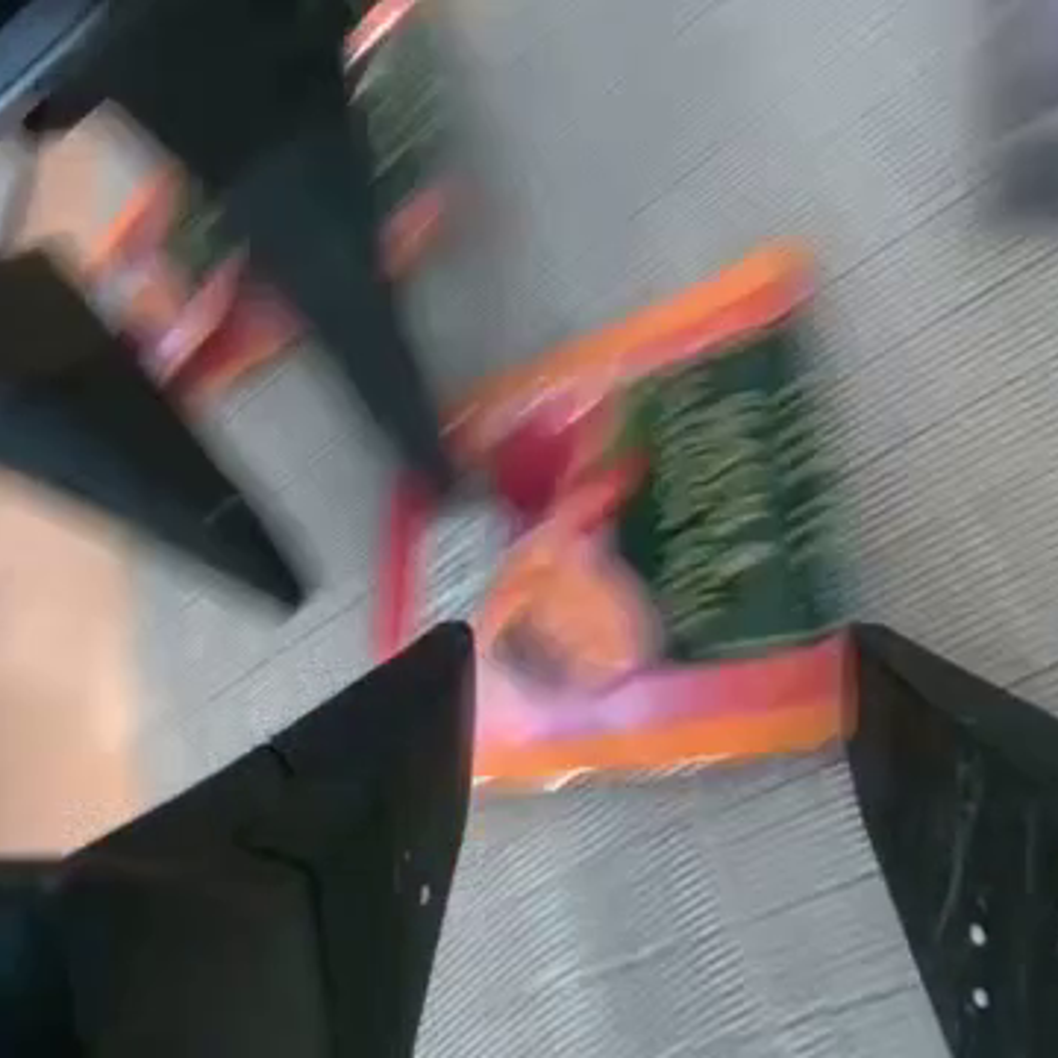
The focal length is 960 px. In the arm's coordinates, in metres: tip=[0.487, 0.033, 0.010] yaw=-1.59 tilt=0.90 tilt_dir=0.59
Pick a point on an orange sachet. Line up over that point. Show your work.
Orange sachet: at (653, 559)
Spot straight below the gripper: (705, 700)
Offset right in the image ≈ -0.005 m
Offset up in the image ≈ 0.018 m
Image right, in the arm's axes = (cos(yaw), sin(yaw)) = (cos(-1.59), sin(-1.59)) = (-0.019, -1.000)
Image up, in the arm's axes = (-sin(yaw), cos(yaw)) = (1.000, -0.019)
Move = offset right × image right + offset up × image up = -0.005 × (-0.019, -1.000) + 0.018 × (1.000, -0.019) = (0.018, 0.005) m
Target = tip + move = (0.487, 0.033) + (0.018, 0.005) = (0.505, 0.038) m
Distance to move = √(0.018² + 0.005²) = 0.019 m
Already lined up (within 0.02 m)? 0.019 < 0.02, so yes
